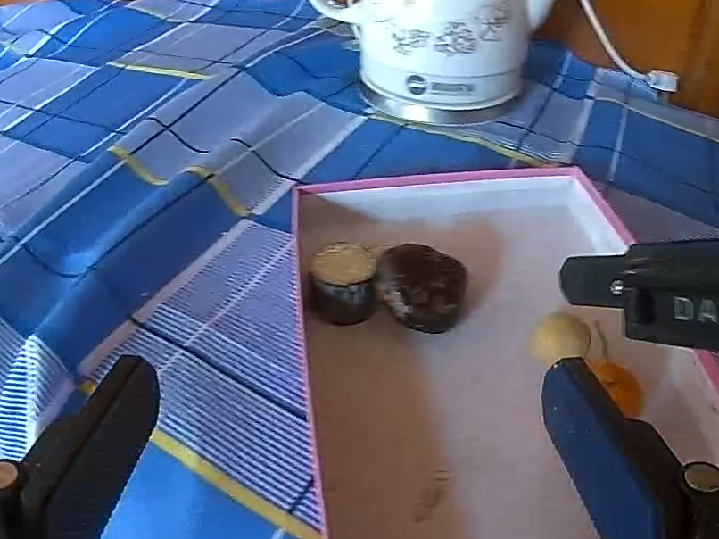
Input: Would the dark wrinkled fruit located at (420, 281) need a longer hook than the white floral kettle to pull it in to the camera?
A) no
B) yes
Output: A
Input: Suppose the gripper picks items starting from the bottom of the frame and working up. Which of the dark wrinkled fruit located at (420, 281) or the white floral kettle does it pick second?
A) the dark wrinkled fruit
B) the white floral kettle
Output: B
Input: Which of the dark wrinkled fruit located at (420, 281) or the white floral kettle would a wiper moving upward from the image's bottom border reach sooner?
A) the dark wrinkled fruit
B) the white floral kettle
Output: A
Input: If a ripple spread out evenly in all directions from the camera, which object would it pass first, the white floral kettle or the dark wrinkled fruit located at (420, 281)?
A) the white floral kettle
B) the dark wrinkled fruit
Output: B
